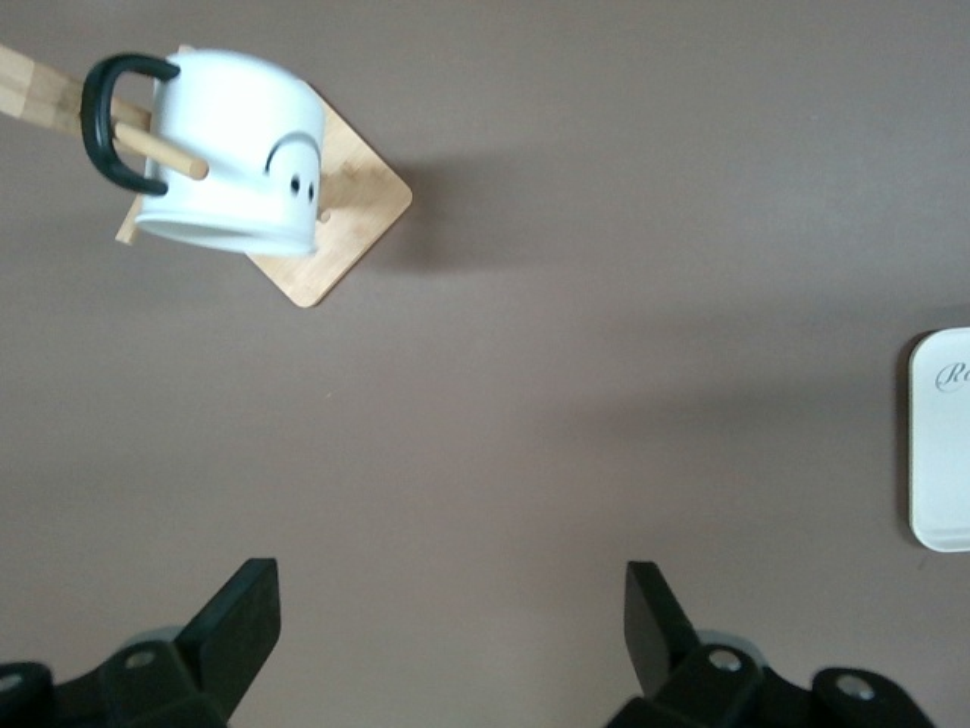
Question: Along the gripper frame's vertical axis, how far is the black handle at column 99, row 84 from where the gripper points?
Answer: up 7.0 inches

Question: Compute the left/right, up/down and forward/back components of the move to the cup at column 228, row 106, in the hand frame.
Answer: left 4.7 inches, up 7.1 inches, forward 5.5 inches

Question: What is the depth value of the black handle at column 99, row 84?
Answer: 10.0 inches

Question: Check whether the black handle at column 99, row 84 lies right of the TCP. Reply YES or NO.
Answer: NO

